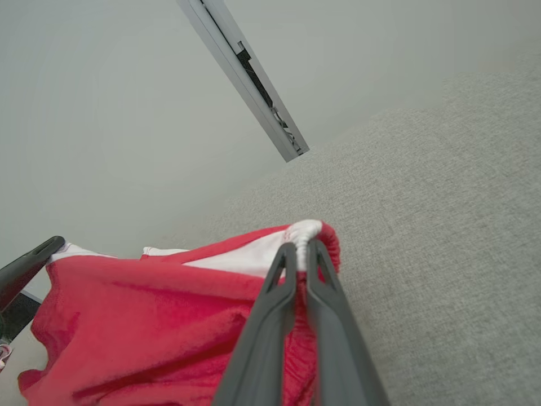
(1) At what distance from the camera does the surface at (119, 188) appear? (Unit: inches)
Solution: In this image, the depth of the surface at (119, 188) is roughly 28.6 inches.
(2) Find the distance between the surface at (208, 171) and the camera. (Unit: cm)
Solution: The range from the camera to the surface at (208, 171) is 69.6 centimeters.
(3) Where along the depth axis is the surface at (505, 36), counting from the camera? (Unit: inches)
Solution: In this image, the depth of the surface at (505, 36) is roughly 19.9 inches.
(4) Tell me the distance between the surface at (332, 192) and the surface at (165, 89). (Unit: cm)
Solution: A string stretched from the surface at (332, 192) to the surface at (165, 89) would measure 49.9 centimeters.
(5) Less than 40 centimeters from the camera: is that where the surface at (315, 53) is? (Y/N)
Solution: N
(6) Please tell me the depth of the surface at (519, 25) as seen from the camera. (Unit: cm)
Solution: The surface at (519, 25) appears at a camera distance of 49.0 centimeters.
